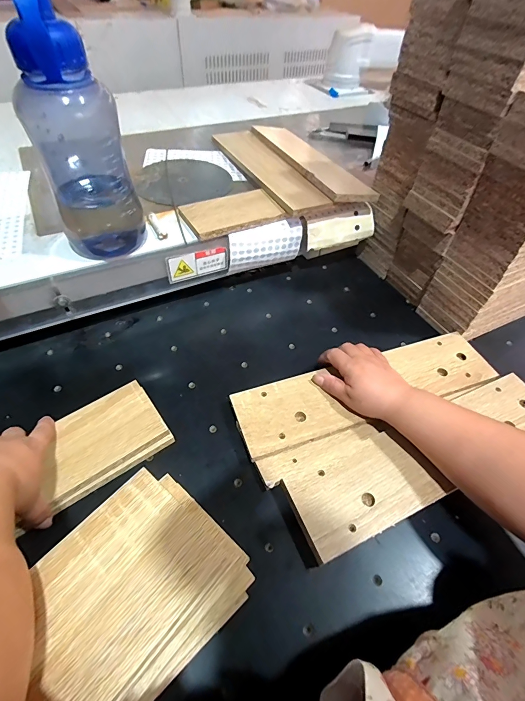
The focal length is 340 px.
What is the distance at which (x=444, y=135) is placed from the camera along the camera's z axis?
461 millimetres

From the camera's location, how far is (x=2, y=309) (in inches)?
18.09

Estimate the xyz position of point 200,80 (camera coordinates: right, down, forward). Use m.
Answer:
(-0.349, -1.526, 1.948)

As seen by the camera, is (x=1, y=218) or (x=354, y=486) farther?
(x=1, y=218)

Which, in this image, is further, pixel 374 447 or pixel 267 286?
pixel 267 286

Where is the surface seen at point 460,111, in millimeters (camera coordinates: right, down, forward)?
(247, -298, 430)

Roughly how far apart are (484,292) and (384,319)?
0.15m

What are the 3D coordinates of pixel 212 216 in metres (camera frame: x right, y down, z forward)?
(-0.079, -0.212, 0.545)

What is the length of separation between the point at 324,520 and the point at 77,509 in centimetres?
26.8

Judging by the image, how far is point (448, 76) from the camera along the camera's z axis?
429 mm

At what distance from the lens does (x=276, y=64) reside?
1977 millimetres

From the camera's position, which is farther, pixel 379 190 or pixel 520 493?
pixel 379 190

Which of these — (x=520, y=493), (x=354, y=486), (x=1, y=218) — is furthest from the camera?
(x=1, y=218)

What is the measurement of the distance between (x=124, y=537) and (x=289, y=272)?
0.53 meters

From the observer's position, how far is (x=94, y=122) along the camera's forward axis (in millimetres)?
382

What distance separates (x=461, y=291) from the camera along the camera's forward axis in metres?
0.53

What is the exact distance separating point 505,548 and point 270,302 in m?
0.45

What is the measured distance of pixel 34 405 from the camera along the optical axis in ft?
1.50

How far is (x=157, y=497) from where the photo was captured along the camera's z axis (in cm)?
25.3

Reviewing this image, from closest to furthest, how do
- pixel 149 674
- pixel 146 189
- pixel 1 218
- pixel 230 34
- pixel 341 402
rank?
pixel 149 674, pixel 341 402, pixel 1 218, pixel 146 189, pixel 230 34

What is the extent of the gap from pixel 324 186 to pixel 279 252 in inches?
5.09

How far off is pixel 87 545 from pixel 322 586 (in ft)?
0.78

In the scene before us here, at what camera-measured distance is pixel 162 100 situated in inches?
34.54
